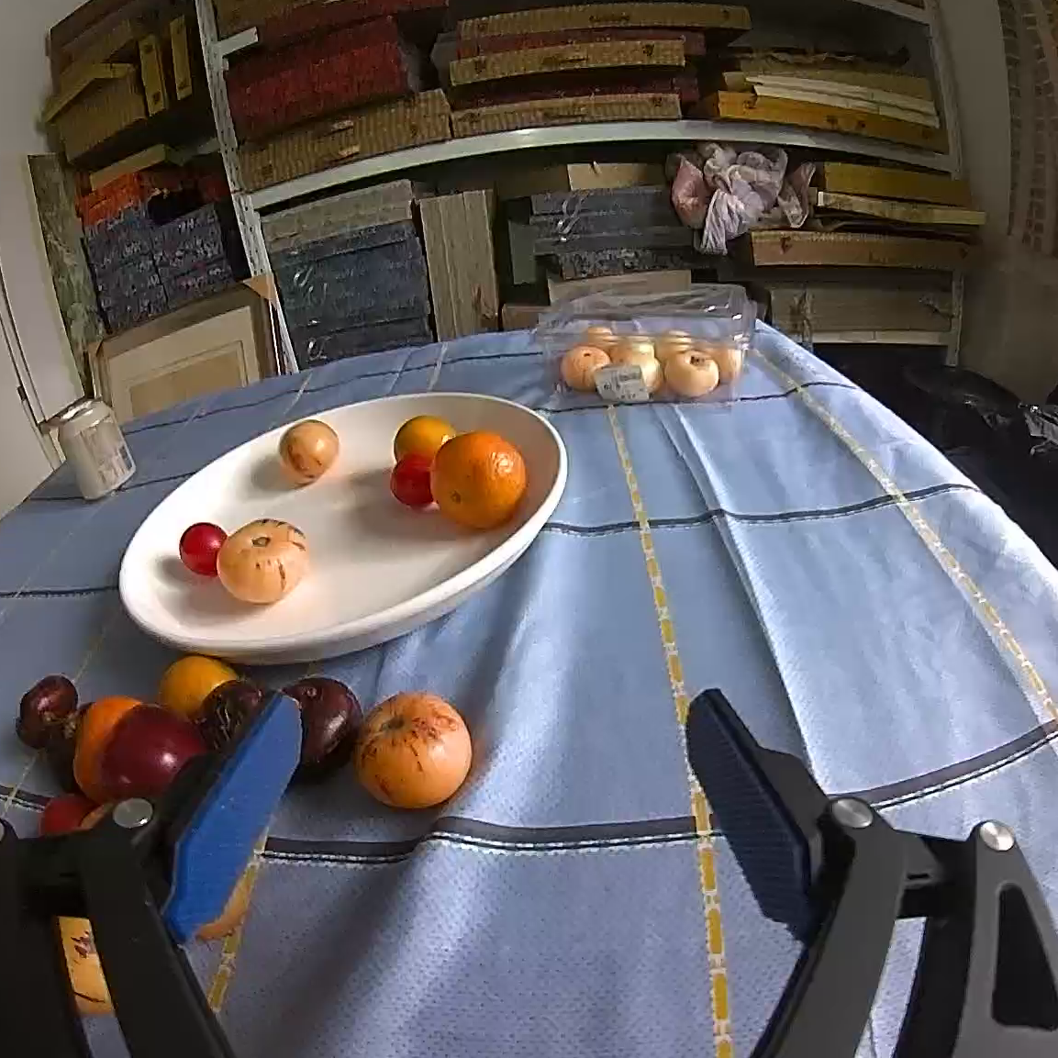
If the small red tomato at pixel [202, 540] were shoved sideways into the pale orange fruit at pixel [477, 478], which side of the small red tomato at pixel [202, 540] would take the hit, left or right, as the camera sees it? right
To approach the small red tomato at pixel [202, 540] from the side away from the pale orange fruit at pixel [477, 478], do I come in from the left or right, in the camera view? left
